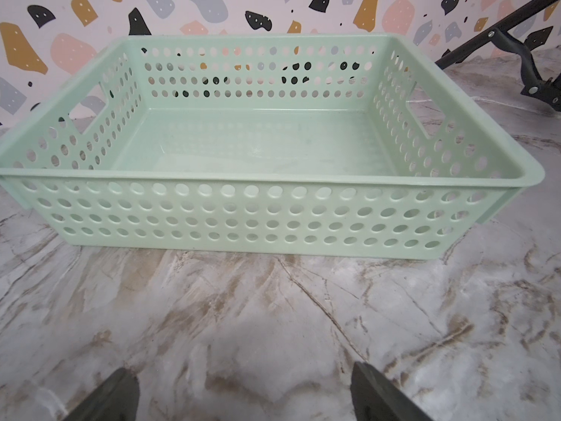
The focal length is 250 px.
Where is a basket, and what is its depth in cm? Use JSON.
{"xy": [239, 219], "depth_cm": 17.4}
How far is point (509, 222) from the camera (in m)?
0.225
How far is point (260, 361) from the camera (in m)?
0.159
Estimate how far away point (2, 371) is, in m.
0.158
